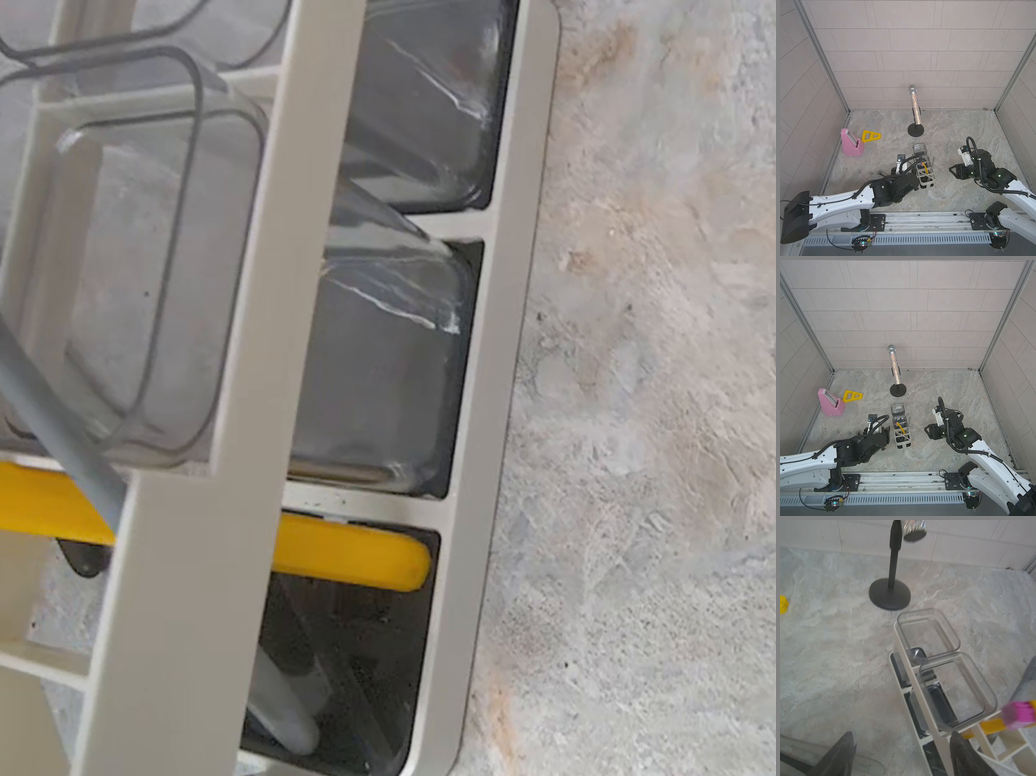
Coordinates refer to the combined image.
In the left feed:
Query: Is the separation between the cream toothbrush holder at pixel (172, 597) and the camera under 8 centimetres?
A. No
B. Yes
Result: A
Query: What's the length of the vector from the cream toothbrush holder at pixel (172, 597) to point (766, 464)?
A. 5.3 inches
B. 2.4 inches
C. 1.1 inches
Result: A
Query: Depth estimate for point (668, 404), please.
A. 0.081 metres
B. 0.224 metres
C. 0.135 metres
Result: B
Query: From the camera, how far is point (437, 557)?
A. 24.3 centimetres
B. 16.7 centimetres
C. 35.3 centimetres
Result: A
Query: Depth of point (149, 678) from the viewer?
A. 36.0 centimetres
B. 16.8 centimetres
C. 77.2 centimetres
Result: B
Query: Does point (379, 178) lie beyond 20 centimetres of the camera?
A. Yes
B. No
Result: A
